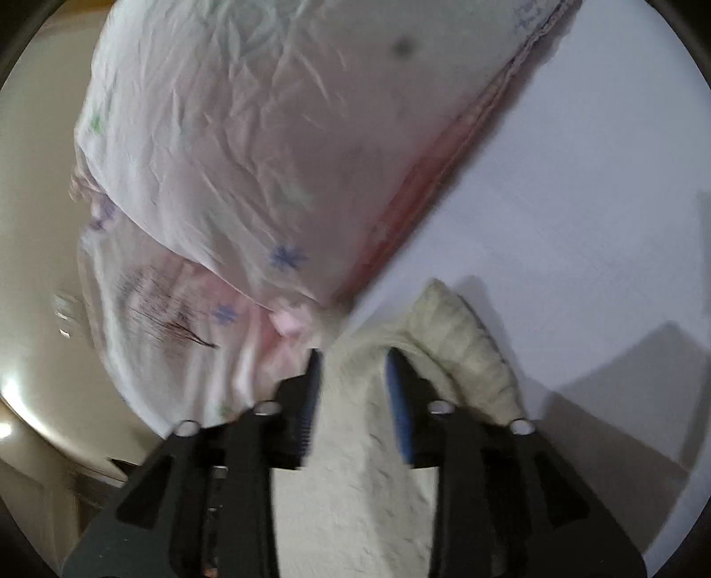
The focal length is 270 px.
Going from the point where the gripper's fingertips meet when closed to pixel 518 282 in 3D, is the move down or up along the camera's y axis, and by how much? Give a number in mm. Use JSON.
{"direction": "up", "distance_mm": 41}

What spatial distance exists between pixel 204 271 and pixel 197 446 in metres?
0.243

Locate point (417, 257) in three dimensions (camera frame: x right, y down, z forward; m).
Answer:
(0.042, -0.024, 0.179)

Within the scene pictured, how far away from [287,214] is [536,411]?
16.8 cm

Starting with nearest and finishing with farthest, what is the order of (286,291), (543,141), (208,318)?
1. (543,141)
2. (286,291)
3. (208,318)

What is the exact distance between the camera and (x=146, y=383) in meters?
0.285

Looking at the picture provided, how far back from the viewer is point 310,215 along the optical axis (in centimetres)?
16.6

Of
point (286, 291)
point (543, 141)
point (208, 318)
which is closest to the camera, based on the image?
point (543, 141)

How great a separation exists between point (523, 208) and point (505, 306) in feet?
0.163

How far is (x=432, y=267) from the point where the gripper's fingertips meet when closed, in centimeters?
7.8

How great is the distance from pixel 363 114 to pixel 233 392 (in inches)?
12.15

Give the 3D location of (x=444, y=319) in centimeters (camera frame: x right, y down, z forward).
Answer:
(4.3, 1.3, 12.5)

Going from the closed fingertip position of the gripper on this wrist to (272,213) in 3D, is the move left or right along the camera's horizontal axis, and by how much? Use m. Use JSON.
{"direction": "left", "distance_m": 0.052}

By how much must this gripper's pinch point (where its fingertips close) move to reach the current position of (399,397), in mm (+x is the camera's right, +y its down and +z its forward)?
(15, -1, -42)

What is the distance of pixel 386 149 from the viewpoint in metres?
0.144

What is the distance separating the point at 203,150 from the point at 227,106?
3.0 centimetres

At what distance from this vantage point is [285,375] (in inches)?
10.85

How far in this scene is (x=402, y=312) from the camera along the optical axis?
178mm

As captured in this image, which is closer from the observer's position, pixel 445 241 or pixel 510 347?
pixel 510 347

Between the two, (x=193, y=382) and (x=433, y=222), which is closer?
(x=433, y=222)

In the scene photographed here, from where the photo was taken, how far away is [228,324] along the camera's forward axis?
0.880 feet

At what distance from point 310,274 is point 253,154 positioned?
0.100 meters

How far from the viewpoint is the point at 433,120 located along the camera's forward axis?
0.135 m

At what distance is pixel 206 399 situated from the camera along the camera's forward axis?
0.981 feet

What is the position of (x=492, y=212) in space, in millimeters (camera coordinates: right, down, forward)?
(75, -44, 130)

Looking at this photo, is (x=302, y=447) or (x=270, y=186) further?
(x=270, y=186)

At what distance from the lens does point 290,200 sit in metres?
0.156
